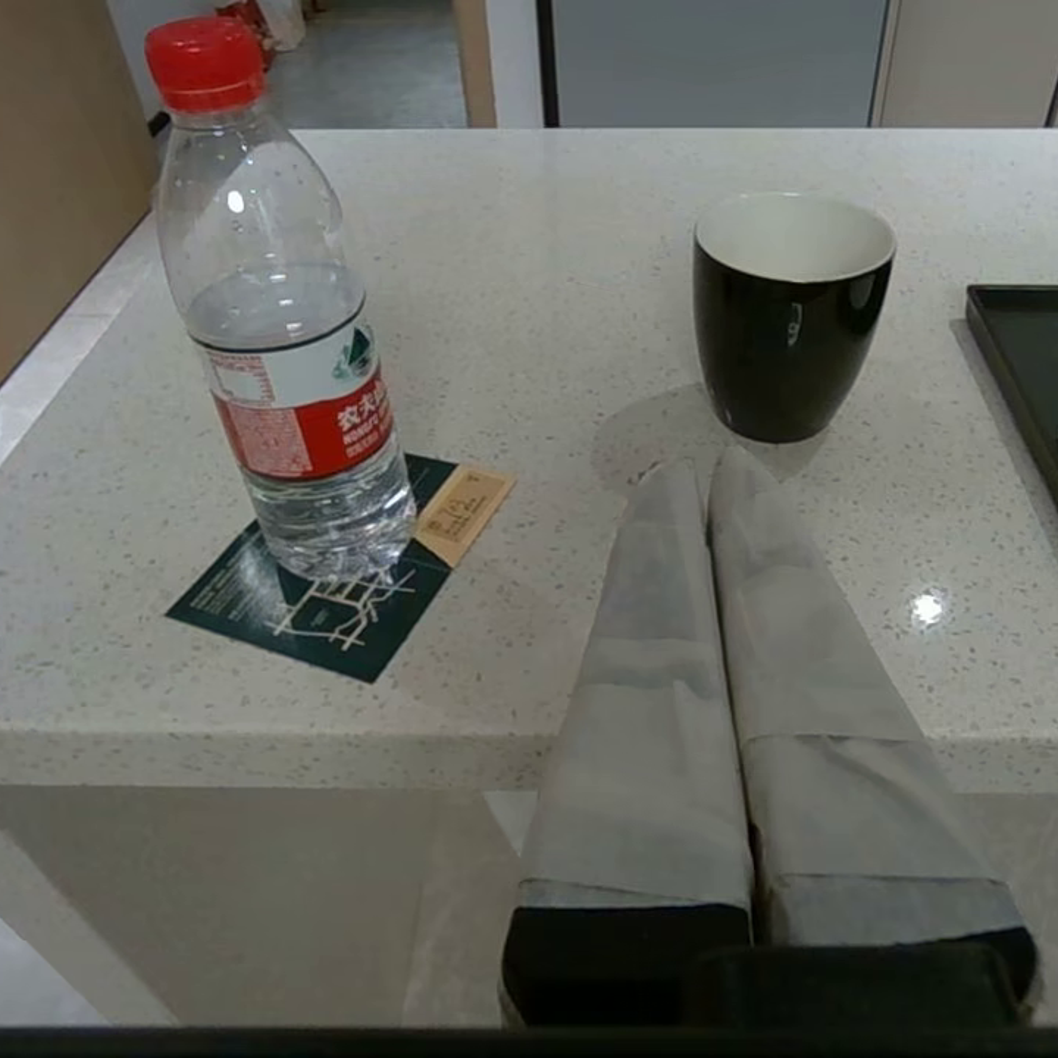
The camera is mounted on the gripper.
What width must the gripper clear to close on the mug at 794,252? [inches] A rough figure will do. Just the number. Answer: 3
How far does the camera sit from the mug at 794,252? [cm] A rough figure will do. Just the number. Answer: 47
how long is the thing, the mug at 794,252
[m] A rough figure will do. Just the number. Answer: 0.12
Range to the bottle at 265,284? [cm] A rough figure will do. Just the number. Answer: 31
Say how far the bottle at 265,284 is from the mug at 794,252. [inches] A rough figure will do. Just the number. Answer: 10
